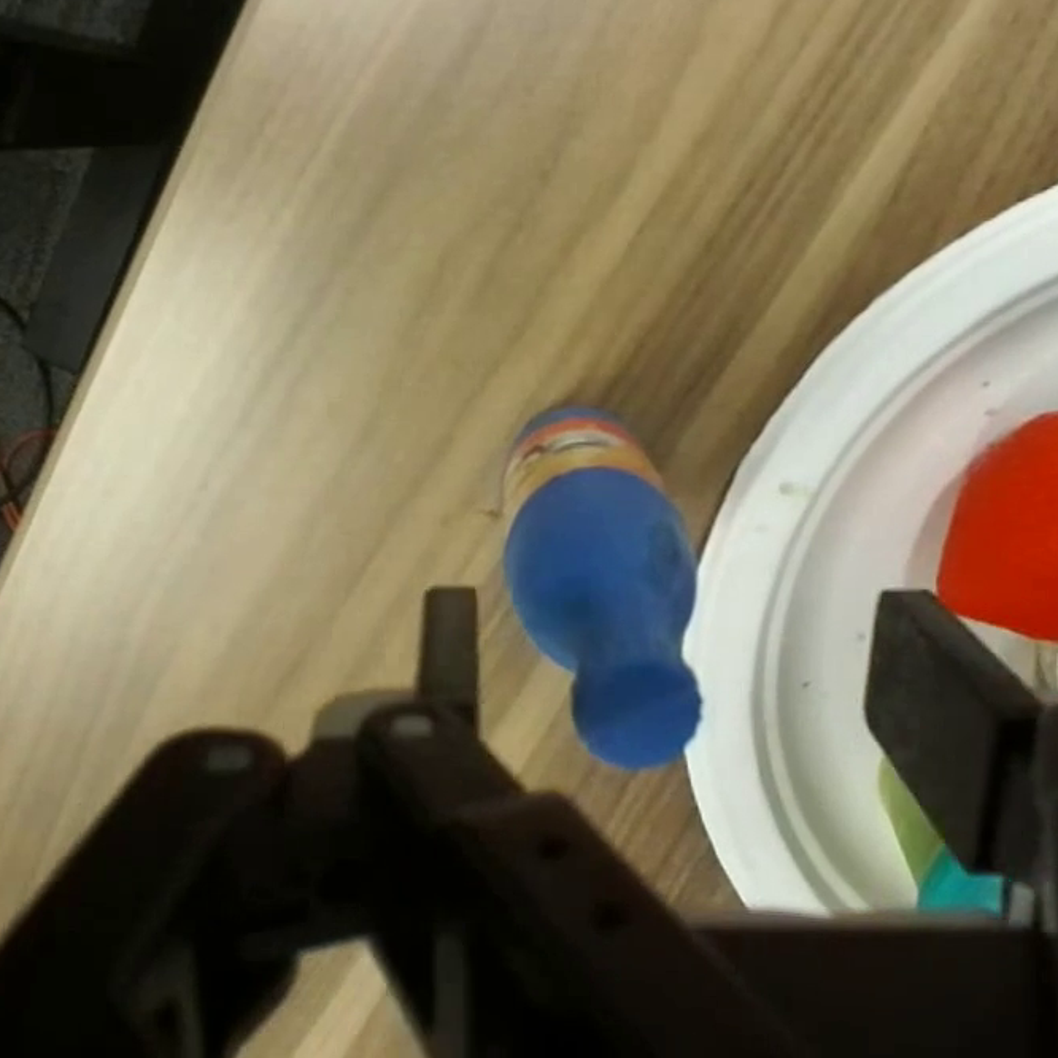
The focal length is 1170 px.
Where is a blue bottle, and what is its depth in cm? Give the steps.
Position in the image: (599, 556)
Edge pixels: (519, 616), (692, 558)
Size in the image = √((692 − 519)² + (616 − 558)²) = 182 px
Physical size ≈ 2.9 cm
Distance from the camera = focal length × physical size ÷ size in the image = 1170 × 2.9 ÷ 182 = 18.6 cm
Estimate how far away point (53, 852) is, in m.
0.291
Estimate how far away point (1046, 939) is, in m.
0.089
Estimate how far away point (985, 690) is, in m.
0.133
